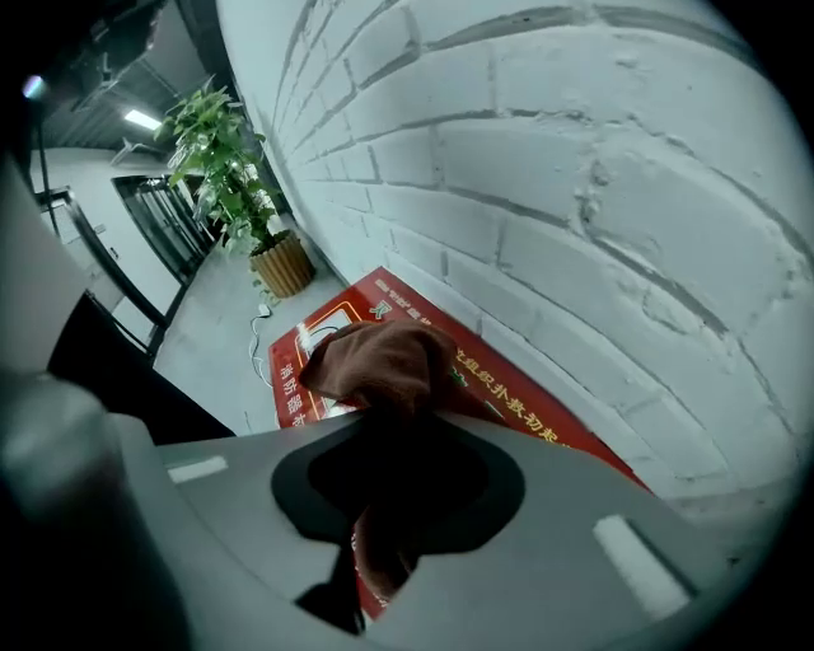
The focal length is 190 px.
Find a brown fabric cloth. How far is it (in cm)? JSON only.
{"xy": [394, 366], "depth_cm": 10.2}
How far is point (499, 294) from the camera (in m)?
0.167
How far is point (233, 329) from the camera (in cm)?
108.8
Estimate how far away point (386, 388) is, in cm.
9.5
